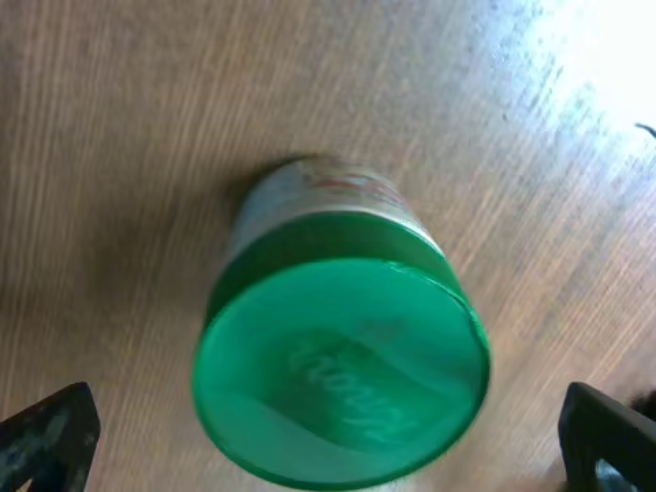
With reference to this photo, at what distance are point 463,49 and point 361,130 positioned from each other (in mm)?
43

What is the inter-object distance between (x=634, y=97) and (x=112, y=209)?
0.193m

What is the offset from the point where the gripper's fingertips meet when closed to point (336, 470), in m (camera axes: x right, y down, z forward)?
(0.001, 0.020, 0.012)

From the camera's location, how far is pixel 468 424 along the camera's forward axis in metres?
0.102

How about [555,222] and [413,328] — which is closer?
[413,328]

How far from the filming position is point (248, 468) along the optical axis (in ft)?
0.342

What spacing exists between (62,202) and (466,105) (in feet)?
0.485

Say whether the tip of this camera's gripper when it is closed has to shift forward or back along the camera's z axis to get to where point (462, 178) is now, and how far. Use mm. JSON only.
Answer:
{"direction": "forward", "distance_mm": 70}

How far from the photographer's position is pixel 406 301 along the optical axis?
0.289 ft

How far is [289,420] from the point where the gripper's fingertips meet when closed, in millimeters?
12

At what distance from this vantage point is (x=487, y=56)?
0.485 feet

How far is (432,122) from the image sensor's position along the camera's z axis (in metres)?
0.156

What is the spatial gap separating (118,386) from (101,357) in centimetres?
1.6

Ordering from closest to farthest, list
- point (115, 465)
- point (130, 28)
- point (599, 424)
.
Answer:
point (599, 424) → point (130, 28) → point (115, 465)

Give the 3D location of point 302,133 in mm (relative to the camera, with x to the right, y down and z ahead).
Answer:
(-9, -39, 155)

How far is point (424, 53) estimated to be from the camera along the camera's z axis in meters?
0.146

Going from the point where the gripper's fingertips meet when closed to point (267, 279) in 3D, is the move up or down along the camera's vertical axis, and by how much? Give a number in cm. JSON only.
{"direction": "up", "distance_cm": 2.8}

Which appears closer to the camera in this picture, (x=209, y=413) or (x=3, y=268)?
(x=209, y=413)

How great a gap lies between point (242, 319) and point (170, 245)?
9.3cm

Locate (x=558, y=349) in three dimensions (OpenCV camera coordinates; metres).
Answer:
(0.106, 0.048, 0.202)

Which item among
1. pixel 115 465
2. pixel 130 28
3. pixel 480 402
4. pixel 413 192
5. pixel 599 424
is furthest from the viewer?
pixel 115 465

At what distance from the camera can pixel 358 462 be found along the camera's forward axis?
0.106 m

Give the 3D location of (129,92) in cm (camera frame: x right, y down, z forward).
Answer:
(-6.5, -5.0, 14.5)

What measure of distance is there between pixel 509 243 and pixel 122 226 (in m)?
0.150

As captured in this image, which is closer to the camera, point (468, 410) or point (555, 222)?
point (468, 410)

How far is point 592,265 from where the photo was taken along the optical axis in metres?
0.184

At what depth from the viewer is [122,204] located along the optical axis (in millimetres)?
161
